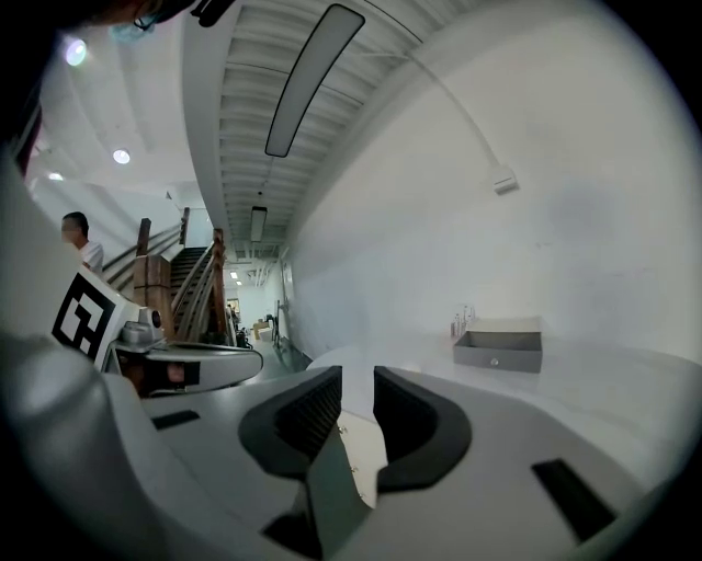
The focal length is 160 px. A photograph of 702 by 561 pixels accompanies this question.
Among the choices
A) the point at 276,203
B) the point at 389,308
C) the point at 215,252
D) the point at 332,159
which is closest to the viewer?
the point at 389,308

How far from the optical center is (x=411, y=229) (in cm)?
80.2

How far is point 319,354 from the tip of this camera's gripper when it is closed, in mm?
2082

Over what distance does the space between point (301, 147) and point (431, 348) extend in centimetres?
210.7

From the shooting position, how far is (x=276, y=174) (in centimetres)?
170.0

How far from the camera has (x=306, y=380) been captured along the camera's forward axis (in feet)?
0.264

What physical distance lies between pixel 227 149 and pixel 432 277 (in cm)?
212.8

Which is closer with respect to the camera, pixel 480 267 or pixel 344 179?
pixel 480 267

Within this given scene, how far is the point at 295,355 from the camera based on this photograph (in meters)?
2.694

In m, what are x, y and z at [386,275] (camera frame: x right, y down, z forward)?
(0.205, -0.052, 0.974)

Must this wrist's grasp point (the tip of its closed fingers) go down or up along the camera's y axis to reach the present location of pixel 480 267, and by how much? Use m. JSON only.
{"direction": "up", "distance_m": 0.117}

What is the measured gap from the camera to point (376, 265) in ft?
3.400

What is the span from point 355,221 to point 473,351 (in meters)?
1.080

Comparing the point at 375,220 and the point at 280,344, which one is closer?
the point at 375,220

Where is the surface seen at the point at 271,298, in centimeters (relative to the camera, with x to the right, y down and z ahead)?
(-197.0, 35.0, 377.6)

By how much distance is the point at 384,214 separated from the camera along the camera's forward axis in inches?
37.21

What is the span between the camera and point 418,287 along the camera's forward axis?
800mm

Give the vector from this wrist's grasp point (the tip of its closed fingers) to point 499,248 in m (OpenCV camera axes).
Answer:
(0.547, -0.186, 0.375)

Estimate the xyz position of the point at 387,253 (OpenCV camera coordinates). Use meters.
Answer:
(0.209, -0.181, 0.953)

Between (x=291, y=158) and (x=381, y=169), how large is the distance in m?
1.247

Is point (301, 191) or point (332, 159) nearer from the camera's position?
point (332, 159)

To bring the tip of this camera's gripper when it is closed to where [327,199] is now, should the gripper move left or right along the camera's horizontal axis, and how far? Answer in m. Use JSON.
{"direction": "left", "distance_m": 0.245}

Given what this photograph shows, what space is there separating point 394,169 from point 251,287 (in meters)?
4.076

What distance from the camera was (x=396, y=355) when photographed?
3.074 feet

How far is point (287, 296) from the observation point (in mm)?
3125

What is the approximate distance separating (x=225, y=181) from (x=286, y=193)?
836 mm

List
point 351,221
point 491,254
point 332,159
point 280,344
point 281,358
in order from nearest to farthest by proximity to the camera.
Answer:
1. point 491,254
2. point 351,221
3. point 332,159
4. point 281,358
5. point 280,344
